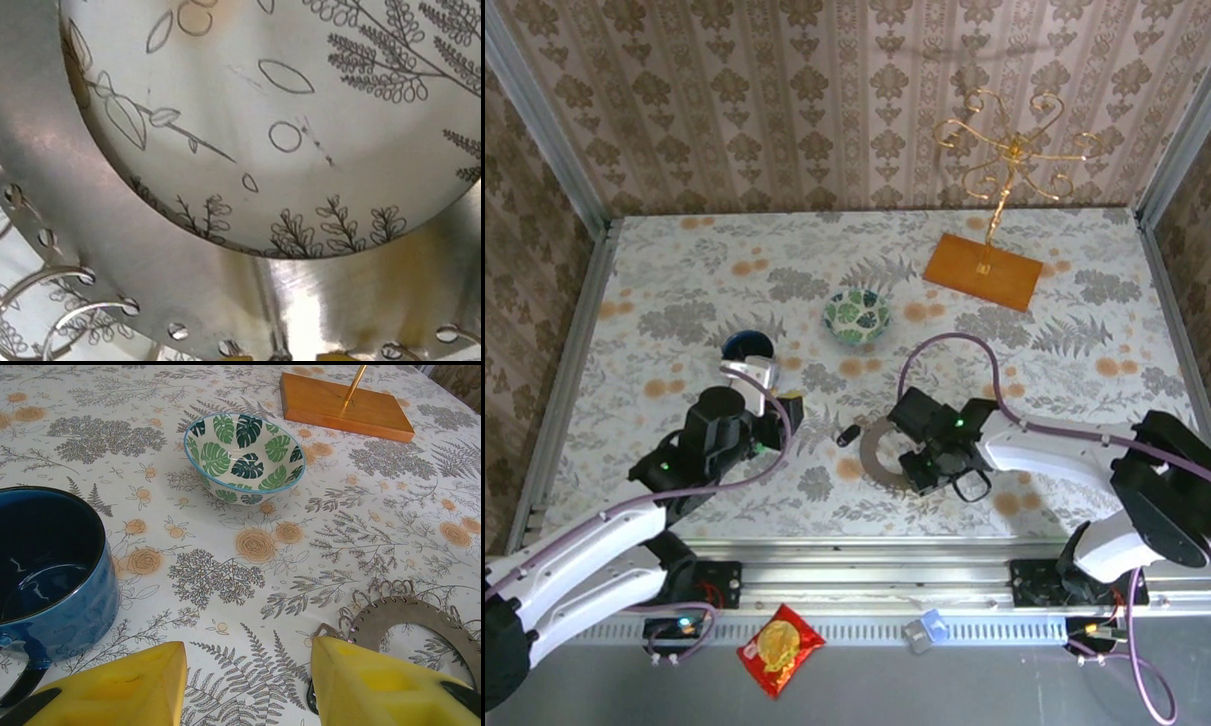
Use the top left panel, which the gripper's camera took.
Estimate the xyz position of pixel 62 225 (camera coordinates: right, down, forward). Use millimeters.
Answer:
(-38, 10, 111)

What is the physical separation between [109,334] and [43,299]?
1.7 cm

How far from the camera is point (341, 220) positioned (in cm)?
9.9

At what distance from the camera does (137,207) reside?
0.350 feet

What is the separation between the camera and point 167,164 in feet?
0.34

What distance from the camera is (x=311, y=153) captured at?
0.318 ft

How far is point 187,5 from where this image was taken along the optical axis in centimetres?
9.5

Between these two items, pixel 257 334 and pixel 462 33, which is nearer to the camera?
pixel 462 33

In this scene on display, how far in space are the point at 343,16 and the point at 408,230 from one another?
0.139 feet

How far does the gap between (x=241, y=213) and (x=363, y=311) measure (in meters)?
0.03

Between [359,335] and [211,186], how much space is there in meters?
0.04

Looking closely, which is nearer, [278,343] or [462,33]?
[462,33]

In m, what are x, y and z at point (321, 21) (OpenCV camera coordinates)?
(0.015, -0.029, 0.091)

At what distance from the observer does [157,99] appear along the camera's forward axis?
101mm

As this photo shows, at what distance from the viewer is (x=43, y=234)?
0.367 ft

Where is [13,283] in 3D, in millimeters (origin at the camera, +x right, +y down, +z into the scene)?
(-51, 23, 119)

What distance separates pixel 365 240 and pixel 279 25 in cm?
4.4

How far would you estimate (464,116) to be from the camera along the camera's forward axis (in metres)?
0.09

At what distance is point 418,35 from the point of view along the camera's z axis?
88 millimetres
